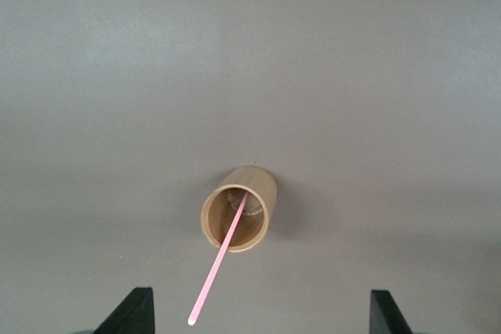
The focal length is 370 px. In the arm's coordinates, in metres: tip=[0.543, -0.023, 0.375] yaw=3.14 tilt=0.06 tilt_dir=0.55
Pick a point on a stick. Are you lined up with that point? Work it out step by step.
Stick: pixel (202, 296)
Where the gripper would land: (294, 166)
Offset right in the image ≈ -0.086 m
Offset up in the image ≈ -0.100 m
Image right, in the arm's axes = (cos(yaw), sin(yaw)) = (cos(3.14), sin(3.14)) = (-1.000, 0.002)
Image up, in the arm's axes = (-sin(yaw), cos(yaw)) = (-0.002, -1.000)
Move = offset right × image right + offset up × image up = -0.086 × (-1.000, 0.002) + (-0.100) × (-0.002, -1.000) = (0.086, 0.100) m
Goal = tip + move = (0.543, -0.023) + (0.086, 0.100) = (0.629, 0.077) m
Length of the move = √(0.086² + 0.100²) = 0.132 m
Lined up (within 0.02 m)? 0.132 ≥ 0.02, so no
